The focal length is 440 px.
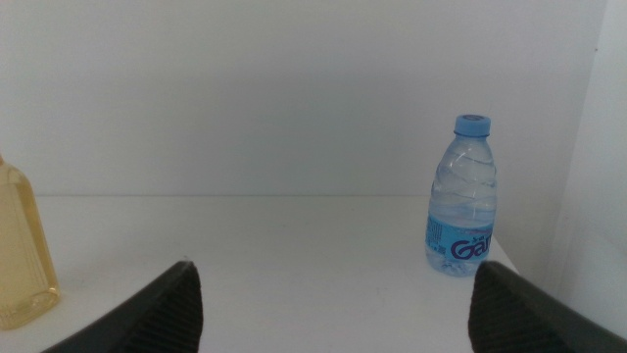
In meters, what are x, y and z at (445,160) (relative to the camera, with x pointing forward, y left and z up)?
(0.452, -0.134, 0.016)

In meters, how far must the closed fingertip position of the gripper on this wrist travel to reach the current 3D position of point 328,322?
0.296

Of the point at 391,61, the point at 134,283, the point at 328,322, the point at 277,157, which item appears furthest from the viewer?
the point at 277,157

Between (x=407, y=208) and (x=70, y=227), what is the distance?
1.451ft

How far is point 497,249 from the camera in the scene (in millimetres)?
514

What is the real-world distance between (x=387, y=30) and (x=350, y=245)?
0.277m

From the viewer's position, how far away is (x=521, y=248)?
27.09 inches

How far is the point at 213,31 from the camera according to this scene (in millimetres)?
574

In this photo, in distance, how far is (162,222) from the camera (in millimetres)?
580

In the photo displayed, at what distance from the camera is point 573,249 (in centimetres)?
61.5

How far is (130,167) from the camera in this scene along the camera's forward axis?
65.2 cm

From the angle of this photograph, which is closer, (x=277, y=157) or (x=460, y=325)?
(x=460, y=325)

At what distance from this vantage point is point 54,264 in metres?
0.485

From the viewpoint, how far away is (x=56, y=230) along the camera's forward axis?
1.817 feet

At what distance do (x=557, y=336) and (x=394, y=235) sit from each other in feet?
1.551

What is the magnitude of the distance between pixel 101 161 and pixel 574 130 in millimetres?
671

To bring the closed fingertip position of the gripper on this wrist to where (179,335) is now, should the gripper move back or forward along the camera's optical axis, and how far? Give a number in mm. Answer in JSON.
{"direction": "back", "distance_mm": 17}

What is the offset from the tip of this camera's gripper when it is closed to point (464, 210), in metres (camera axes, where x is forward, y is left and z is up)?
(0.321, -0.143, -0.003)

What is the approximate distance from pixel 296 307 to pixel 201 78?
341mm

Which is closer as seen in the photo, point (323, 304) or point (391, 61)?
point (323, 304)

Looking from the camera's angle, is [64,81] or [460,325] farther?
[64,81]

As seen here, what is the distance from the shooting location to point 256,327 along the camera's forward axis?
15.24 inches

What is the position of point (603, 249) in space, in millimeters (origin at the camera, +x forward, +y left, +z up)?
(547, -357, -91)

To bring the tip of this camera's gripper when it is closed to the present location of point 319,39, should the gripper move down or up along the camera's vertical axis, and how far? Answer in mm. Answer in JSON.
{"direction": "up", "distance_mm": 208}

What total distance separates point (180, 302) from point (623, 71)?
0.591 m

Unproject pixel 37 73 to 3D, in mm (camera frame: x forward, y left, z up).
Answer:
(602, 373, 138)

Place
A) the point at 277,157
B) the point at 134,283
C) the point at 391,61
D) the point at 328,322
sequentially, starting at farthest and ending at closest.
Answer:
the point at 277,157
the point at 391,61
the point at 134,283
the point at 328,322
